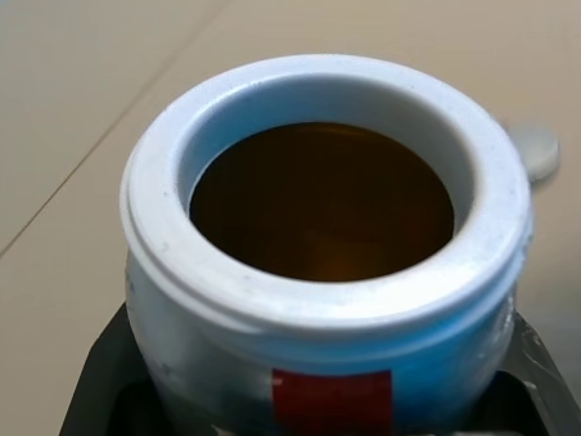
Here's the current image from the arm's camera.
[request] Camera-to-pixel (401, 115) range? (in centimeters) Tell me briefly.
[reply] Roughly 7.6 cm.
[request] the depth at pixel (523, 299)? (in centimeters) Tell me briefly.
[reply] Its depth is about 28.0 cm.
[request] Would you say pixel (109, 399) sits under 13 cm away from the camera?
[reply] yes
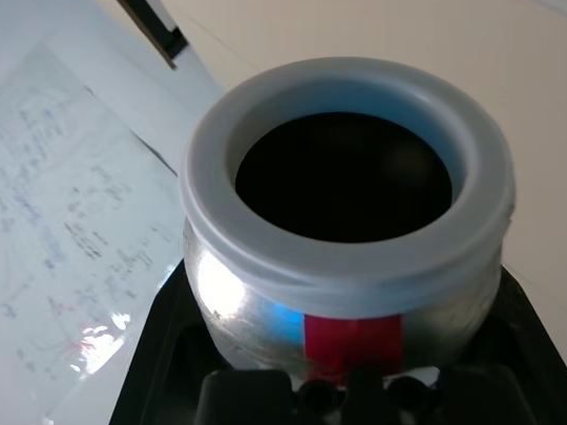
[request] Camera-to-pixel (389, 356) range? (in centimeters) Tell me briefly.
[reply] Roughly 6.7 cm.
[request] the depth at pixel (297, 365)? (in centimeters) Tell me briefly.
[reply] Its depth is about 7.0 cm.
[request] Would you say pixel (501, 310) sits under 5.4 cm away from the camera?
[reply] no
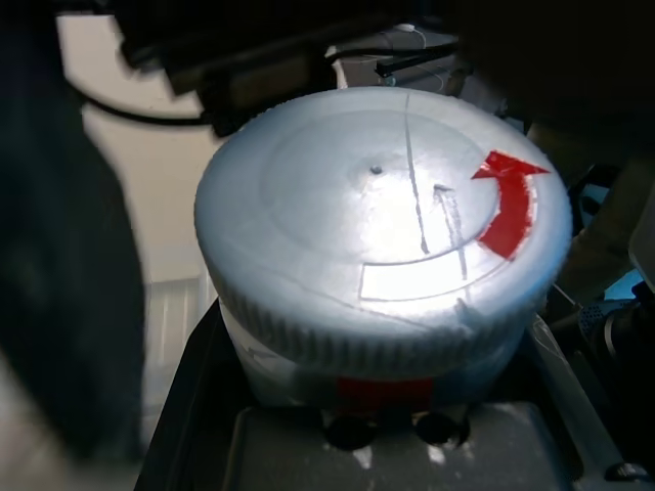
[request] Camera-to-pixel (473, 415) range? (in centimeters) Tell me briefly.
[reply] Roughly 6.4 cm.
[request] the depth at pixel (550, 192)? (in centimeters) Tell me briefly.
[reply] Its depth is about 6.6 cm.
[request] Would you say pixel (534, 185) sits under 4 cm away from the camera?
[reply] no
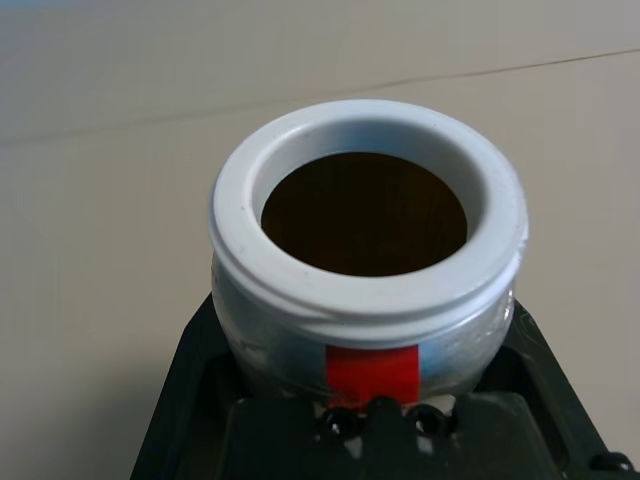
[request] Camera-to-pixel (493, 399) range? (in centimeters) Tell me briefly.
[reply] Roughly 6.3 cm.
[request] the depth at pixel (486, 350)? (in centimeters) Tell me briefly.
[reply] Its depth is about 7.3 cm.
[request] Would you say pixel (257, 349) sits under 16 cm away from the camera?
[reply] yes
